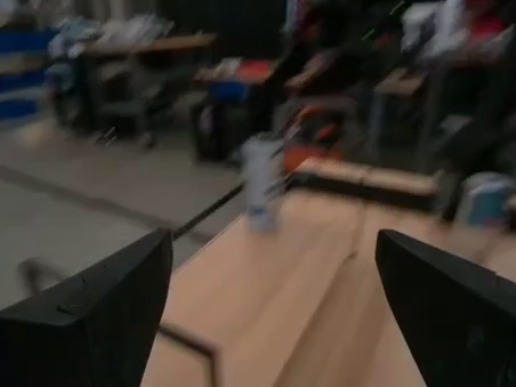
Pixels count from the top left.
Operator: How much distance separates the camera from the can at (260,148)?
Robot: 53.9 cm
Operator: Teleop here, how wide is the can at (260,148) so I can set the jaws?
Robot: 5.6 cm
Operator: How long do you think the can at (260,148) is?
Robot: 15.7 cm
